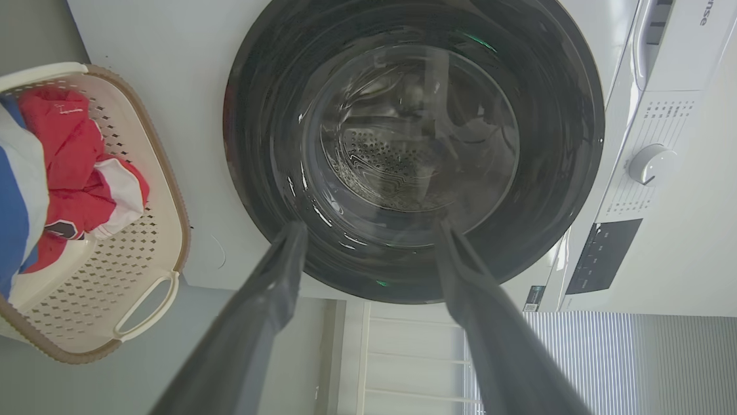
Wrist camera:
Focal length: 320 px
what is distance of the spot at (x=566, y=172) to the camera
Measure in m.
about 0.387 m

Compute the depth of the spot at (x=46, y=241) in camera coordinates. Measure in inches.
about 15.6 in

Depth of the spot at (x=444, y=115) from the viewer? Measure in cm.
about 44.8 cm

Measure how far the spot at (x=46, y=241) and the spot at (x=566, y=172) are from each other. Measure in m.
about 0.653 m

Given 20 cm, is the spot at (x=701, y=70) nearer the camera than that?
no

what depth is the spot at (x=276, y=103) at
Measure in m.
about 0.419 m

